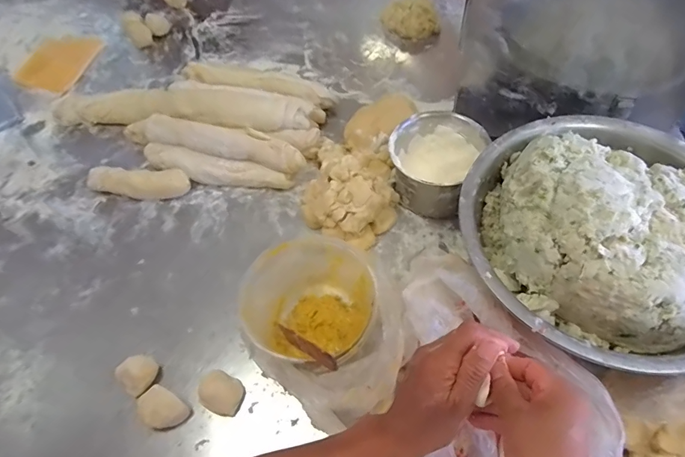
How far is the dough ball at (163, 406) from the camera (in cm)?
49.8
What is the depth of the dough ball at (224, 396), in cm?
51.3
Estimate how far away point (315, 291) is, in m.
0.497
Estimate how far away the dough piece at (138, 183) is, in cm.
66.5
